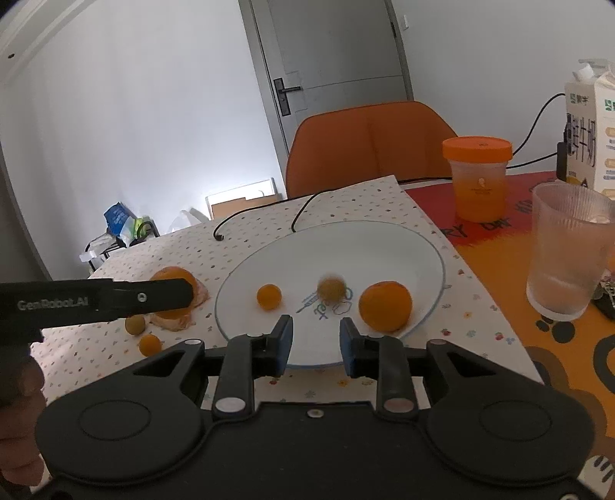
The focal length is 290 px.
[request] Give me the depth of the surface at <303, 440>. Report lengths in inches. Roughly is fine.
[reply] 2 inches
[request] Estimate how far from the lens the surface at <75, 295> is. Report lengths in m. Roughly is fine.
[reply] 0.09 meters
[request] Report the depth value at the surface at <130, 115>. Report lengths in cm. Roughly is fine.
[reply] 147 centimeters
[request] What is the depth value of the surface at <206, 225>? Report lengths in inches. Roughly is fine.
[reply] 23 inches
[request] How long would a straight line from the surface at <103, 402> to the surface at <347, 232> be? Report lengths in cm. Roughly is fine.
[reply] 30 centimeters
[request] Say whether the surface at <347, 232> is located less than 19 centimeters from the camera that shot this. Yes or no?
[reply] no
